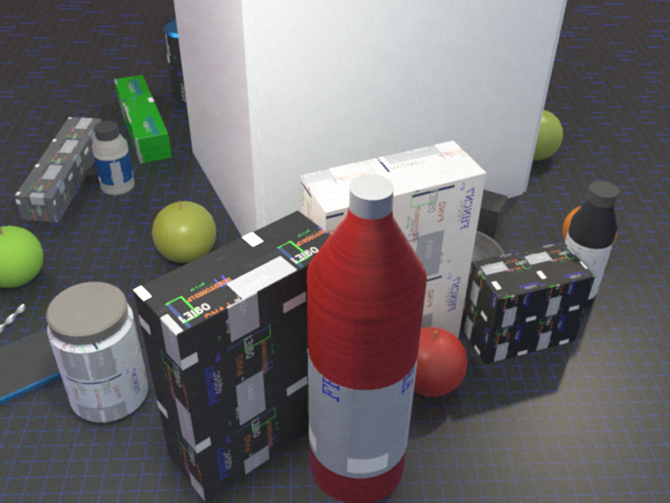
Measured in 3D, the distance from the surface at (180, 140) to the bottle at pixel (363, 347) is 68.3 cm.
In the depth comparison of the bottle at pixel (363, 347) and the surface at (99, 181), the closer one is the bottle at pixel (363, 347).
How much farther the cap at pixel (91, 176) is than the box at pixel (525, 301) from the camera: 27.9 cm.
